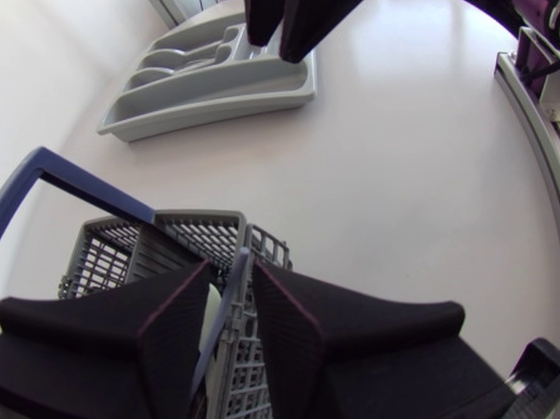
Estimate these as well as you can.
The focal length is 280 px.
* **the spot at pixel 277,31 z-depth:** 42 centimetres
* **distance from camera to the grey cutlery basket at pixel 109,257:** 21 centimetres
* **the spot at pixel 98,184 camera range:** 13 centimetres
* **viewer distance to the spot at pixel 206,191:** 32 centimetres
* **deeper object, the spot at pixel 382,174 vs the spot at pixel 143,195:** The spot at pixel 143,195
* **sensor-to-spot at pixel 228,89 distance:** 40 centimetres
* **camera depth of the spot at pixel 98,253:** 20 centimetres
